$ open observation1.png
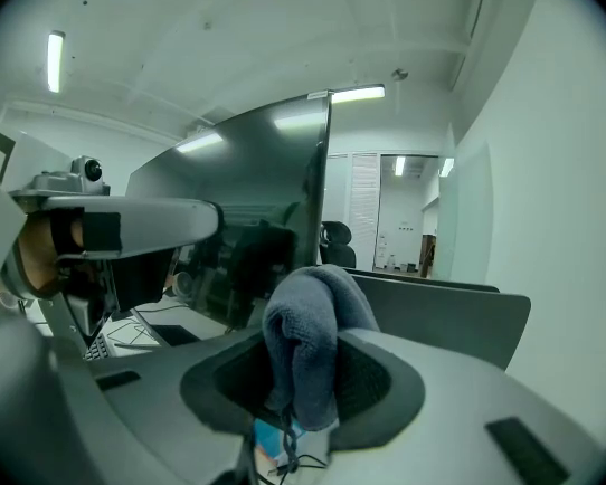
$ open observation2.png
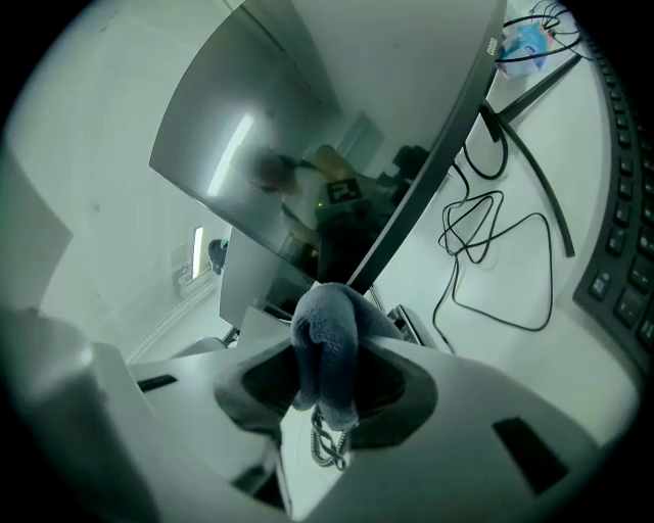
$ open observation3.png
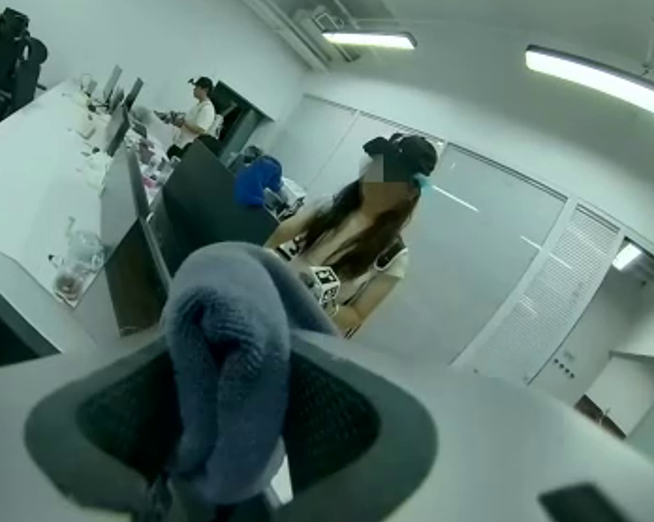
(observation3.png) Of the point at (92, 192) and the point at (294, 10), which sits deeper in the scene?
The point at (294, 10)
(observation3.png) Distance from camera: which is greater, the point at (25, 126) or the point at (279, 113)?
The point at (279, 113)
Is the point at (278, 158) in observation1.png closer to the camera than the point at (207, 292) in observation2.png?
Yep
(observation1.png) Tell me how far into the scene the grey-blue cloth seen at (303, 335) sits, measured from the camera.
2.8 inches
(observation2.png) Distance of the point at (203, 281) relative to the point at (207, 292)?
12.1 inches
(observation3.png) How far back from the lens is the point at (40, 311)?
2.9 inches
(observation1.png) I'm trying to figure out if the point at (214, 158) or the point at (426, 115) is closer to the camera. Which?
The point at (214, 158)
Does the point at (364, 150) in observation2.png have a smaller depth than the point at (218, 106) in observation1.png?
Yep
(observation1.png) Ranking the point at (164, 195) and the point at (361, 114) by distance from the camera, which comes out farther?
The point at (361, 114)
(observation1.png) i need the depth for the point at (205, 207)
3.6 inches
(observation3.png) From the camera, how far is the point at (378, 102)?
122.7 inches
